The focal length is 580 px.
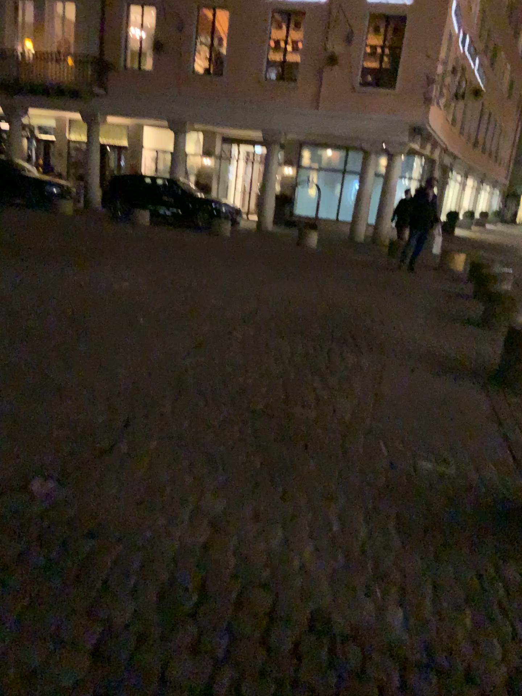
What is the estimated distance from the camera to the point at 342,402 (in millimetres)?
3396

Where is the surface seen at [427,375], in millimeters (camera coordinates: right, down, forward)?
(1212, 253, 4191)

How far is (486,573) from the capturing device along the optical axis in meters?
1.93

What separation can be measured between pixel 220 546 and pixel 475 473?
4.60ft

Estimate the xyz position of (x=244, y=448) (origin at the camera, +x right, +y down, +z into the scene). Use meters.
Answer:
(-0.07, 0.49, 2.62)

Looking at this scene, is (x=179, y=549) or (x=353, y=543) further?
(x=353, y=543)

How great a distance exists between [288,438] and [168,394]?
0.74 m

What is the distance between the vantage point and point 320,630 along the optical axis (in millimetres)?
1581

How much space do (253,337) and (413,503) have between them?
7.86ft

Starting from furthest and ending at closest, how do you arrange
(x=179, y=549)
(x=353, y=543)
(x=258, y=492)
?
(x=258, y=492) > (x=353, y=543) > (x=179, y=549)

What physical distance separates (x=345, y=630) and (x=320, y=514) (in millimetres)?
589

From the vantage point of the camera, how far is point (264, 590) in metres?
1.71

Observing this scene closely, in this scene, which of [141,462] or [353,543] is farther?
[141,462]

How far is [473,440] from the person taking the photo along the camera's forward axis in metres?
3.11

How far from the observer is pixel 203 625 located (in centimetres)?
154

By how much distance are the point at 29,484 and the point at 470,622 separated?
5.02ft

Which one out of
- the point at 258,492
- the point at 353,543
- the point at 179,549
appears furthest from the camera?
the point at 258,492

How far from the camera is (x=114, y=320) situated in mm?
4344

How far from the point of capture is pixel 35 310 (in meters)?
4.32

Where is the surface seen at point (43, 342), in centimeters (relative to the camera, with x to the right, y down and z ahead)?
(-137, 1, 364)

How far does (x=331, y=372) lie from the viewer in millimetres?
3955

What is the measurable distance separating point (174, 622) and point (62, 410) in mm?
1448
